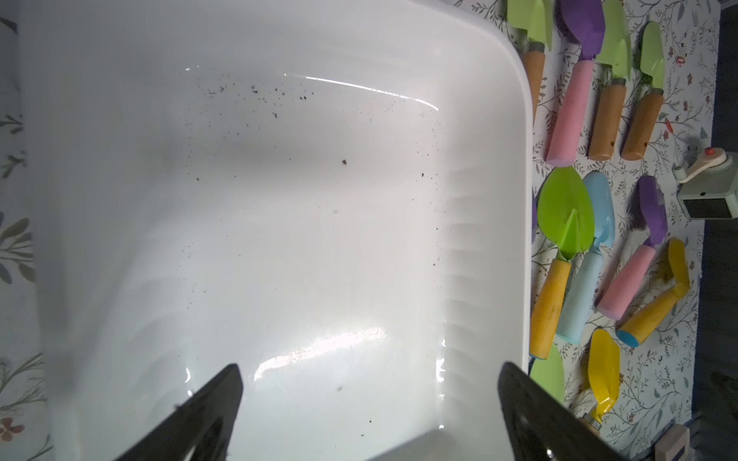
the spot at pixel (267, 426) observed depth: 7.2 inches
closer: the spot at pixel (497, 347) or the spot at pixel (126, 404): the spot at pixel (126, 404)
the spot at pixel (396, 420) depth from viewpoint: 9.0 inches
